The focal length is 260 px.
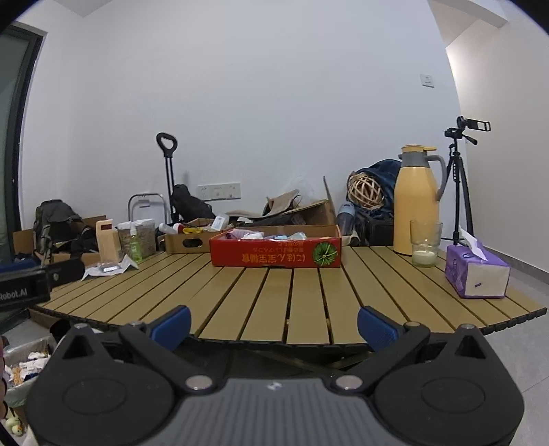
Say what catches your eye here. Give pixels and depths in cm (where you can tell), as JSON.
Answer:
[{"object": "purple tissue pack", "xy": [475, 274], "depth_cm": 32.9}, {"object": "slatted wooden table", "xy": [275, 295], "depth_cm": 44.9}, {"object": "yellow jug", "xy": [417, 202], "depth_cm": 59.7}, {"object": "red cardboard box", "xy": [275, 253], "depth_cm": 59.8}, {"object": "glass candle", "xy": [425, 247]}]

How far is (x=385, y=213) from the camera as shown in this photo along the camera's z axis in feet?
3.59

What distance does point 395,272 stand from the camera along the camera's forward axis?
52.0 centimetres

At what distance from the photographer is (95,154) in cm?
136.7

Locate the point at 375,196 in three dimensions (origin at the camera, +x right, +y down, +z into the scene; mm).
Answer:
(472, -245, 1132)

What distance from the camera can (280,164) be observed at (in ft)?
4.28

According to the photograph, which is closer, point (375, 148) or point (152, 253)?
point (152, 253)

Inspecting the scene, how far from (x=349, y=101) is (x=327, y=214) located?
0.74 meters

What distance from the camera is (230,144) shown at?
1306 millimetres

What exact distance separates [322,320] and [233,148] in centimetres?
119.5

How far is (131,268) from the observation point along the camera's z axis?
2.193 ft

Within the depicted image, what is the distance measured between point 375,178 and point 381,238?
434mm

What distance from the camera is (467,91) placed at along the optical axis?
108.9 centimetres

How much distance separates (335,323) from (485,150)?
220.0 centimetres

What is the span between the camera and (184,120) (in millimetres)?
1292

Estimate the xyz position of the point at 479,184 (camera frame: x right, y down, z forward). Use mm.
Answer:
(1662, -521, 1538)

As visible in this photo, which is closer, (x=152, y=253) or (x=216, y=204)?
(x=152, y=253)

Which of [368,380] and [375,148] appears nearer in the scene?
[368,380]
